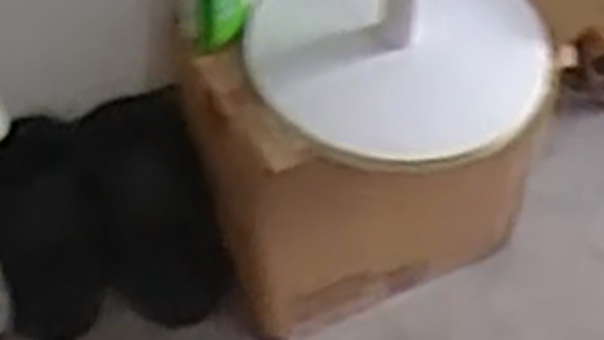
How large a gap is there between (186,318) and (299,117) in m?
0.331

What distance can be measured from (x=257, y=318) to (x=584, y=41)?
1.554 ft

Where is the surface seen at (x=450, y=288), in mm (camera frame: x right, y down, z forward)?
(168, 133, 1694)

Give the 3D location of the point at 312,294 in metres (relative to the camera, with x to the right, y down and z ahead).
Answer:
(0.010, 0.127, 1.529)

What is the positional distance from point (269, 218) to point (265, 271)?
0.093m

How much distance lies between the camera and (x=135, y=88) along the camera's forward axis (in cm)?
147.0

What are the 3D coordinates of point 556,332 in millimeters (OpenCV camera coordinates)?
(280, 179, 1652)

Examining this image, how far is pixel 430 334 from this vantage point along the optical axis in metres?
1.650

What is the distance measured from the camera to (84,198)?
1546mm

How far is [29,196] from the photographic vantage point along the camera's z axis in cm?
154.9

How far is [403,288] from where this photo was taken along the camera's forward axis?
5.458 ft

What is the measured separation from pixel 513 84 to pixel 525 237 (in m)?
0.353

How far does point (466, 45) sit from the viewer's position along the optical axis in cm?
143.6

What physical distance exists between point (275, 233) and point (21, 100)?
0.291m

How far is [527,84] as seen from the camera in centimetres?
141.5

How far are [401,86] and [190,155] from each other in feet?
0.757

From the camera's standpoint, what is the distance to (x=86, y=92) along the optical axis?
147.6 cm

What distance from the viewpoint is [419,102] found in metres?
1.393
